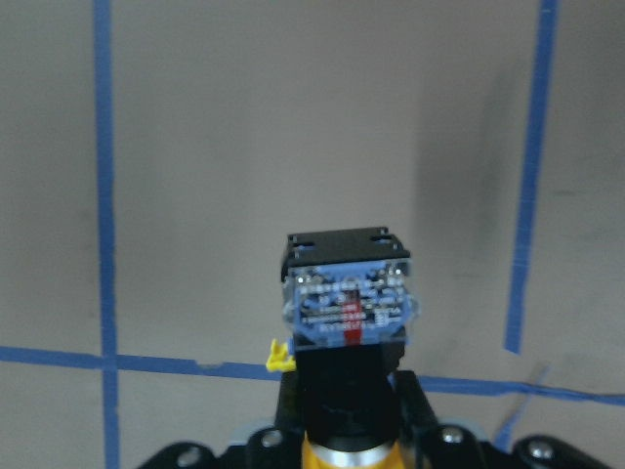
depth of the spot at column 137, row 251
Use a full sentence.
Answer: The range from the camera to the spot at column 137, row 251 is 27 centimeters.
How far into the scene is the spot at column 475, row 275, counting from the camera? Use a full sentence.
Answer: Seen from the camera, the spot at column 475, row 275 lies at a depth of 26 centimeters.
How much is the distance from the spot at column 137, row 251 to the spot at column 278, row 434? Use a full sentence.
Answer: The spot at column 137, row 251 and the spot at column 278, row 434 sit about 19 centimeters from each other.
Is it more than 9 centimeters from the camera to the spot at column 278, row 434? Reply YES or NO.
Answer: YES.
What's the as-the-crow-flies distance from the spot at column 230, row 301 to the spot at column 475, row 275? Use a full sentence.
Answer: A string stretched from the spot at column 230, row 301 to the spot at column 475, row 275 would measure 14 centimeters.
how far the spot at column 63, row 22 from the spot at column 283, row 29
Reply in plain English.
Answer: Straight-line distance, the spot at column 63, row 22 to the spot at column 283, row 29: 12 centimeters.
I'd like the distance from the camera to the spot at column 230, row 301. Use a full sentence.
Answer: The range from the camera to the spot at column 230, row 301 is 27 centimeters.
